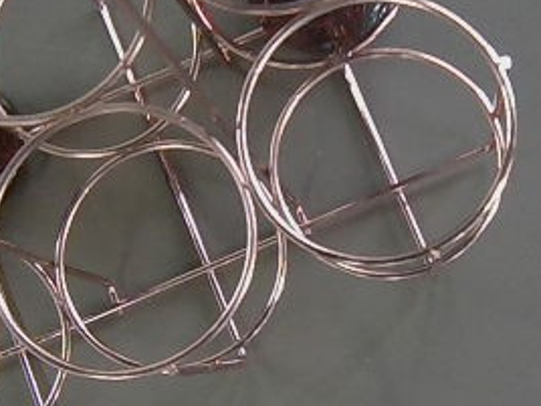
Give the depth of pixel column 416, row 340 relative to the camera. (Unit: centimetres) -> 39.5 cm
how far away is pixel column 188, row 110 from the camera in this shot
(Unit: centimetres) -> 42.6 cm
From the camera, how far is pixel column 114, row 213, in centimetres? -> 42.7 cm
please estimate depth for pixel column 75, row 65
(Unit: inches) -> 17.4 in
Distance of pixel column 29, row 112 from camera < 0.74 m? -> yes
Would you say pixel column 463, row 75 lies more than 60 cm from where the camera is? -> no
